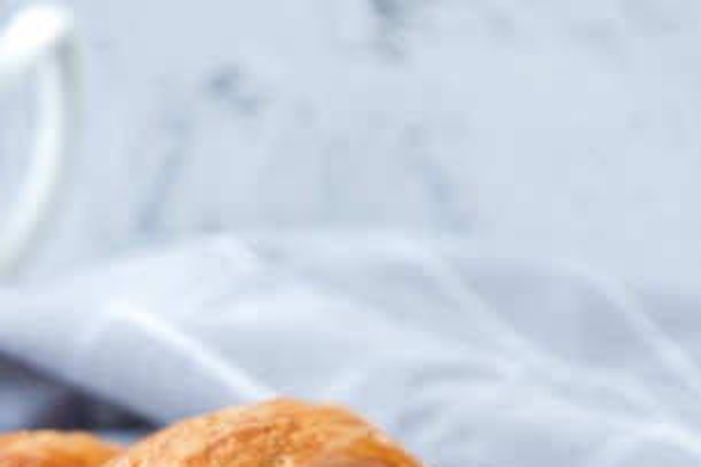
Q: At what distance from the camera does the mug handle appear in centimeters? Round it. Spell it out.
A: Eighty-three centimetres
